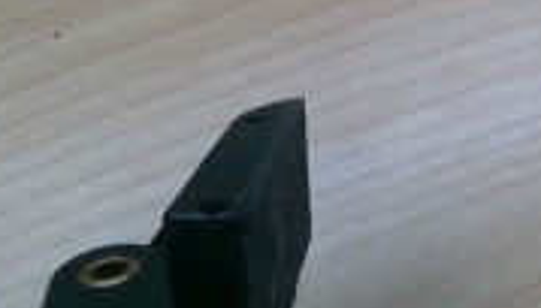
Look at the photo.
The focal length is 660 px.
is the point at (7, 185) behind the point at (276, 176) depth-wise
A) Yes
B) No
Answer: A) Yes
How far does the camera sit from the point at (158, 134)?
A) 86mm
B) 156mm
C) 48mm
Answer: B) 156mm
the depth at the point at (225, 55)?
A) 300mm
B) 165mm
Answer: B) 165mm
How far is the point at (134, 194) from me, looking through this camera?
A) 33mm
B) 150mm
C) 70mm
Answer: B) 150mm
